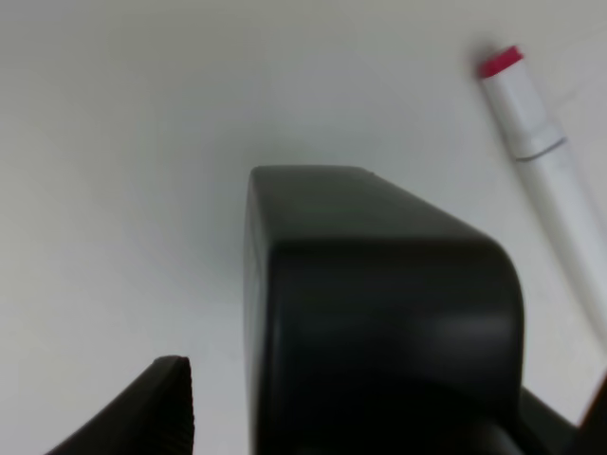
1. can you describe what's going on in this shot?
a large black object with rounded edges fills the middle and bottom of the view, over a plain pale surface. a white marker-like stick with a red or pink end lies off to the right. dark shapes that look like gripper fingers poke in at the lower edges.
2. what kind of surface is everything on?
a plain, pale surface
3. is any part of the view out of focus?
yes, parts of the photo look blurry.
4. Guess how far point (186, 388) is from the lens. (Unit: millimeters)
about 115 mm
